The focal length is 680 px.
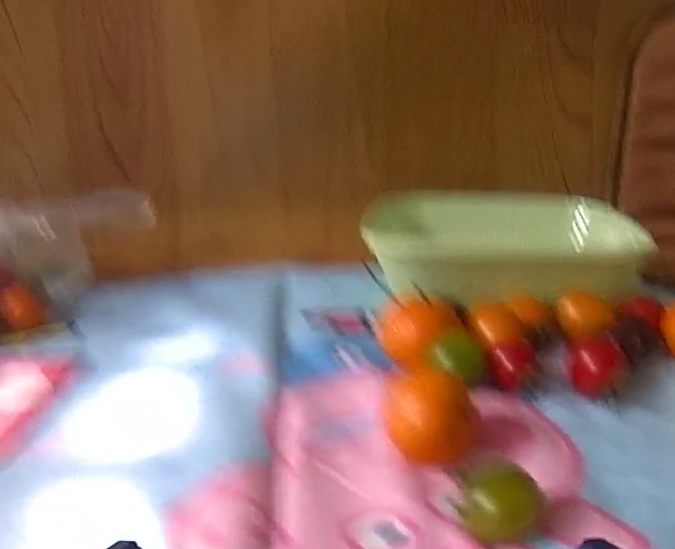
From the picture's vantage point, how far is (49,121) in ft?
1.766

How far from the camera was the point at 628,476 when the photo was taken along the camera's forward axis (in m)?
0.233

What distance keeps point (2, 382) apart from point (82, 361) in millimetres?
49

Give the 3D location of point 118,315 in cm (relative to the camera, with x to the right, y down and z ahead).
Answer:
(-14.8, 2.5, 44.1)

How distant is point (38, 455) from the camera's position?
0.877 feet

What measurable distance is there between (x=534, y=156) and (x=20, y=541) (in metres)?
0.498

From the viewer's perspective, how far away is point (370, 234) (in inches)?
15.30

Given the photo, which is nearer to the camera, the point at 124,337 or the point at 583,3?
the point at 124,337

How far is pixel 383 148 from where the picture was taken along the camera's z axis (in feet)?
1.836

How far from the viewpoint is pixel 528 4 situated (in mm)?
509

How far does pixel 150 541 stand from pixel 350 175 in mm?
402

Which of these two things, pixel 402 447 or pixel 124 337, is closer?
pixel 402 447

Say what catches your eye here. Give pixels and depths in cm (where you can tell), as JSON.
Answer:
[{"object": "green tomato", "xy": [499, 502], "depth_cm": 19.9}, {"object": "pale green basket", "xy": [502, 244]}, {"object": "lone mandarin", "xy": [427, 416], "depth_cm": 24.2}]

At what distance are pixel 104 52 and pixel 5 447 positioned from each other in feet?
1.191

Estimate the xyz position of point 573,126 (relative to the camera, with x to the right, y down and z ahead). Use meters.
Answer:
(0.203, -0.135, 0.559)

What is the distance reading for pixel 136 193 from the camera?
0.563 metres

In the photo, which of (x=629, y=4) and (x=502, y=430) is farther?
(x=629, y=4)

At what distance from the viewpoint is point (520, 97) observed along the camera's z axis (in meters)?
0.548
